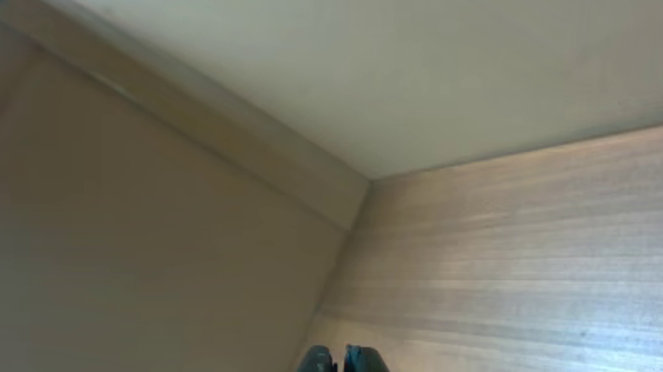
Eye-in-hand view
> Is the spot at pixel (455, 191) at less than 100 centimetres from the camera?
yes
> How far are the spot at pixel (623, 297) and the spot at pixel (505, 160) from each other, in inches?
Approximately 11.3 inches.
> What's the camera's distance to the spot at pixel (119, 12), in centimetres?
It's roughly 84.6 centimetres from the lens.
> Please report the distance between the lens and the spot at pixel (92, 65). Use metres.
0.883 metres or so.
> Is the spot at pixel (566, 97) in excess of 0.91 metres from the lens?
no
